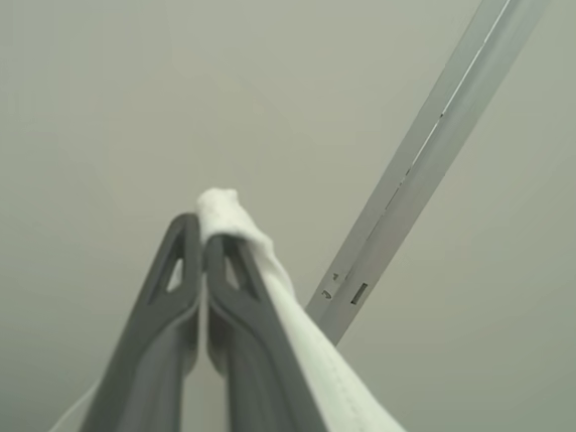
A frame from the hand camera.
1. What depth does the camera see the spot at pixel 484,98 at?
Around 0.655 metres
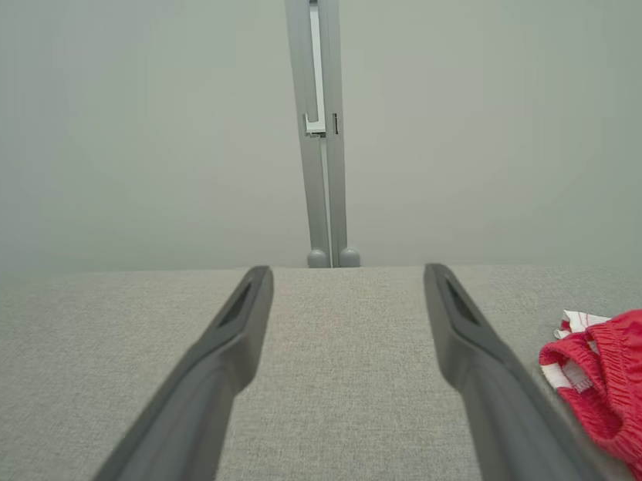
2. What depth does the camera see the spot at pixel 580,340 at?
Around 0.288 metres
